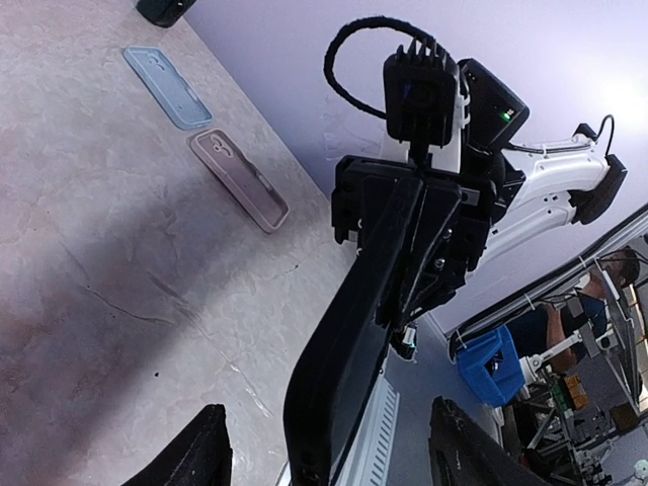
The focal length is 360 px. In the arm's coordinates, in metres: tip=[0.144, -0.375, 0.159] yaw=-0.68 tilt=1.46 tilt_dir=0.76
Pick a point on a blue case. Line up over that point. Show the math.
Blue case: at (169, 88)
Going straight down, the gripper lands at: (128, 476)
Offset right in the picture ≈ -0.149 m (measured in the arm's xy plane; from this camera angle, the point appears right of the landing spot)
Offset up in the picture ≈ 0.400 m
Picture right, in the arm's axes = (cos(yaw), sin(yaw)) = (cos(-0.68), sin(-0.68)) = (0.778, -0.629)
Picture up, in the arm's axes = (-sin(yaw), cos(yaw)) = (0.629, 0.778)
Move = offset right × picture right + offset up × picture up = -0.149 × (0.778, -0.629) + 0.400 × (0.629, 0.778) = (0.136, 0.405) m
New position = tip + move = (0.144, -0.375) + (0.136, 0.405) = (0.280, 0.030) m
Length of the move = √(0.136² + 0.405²) = 0.427 m
Lined up to begin with (within 0.02 m)? 0.427 ≥ 0.02, so no
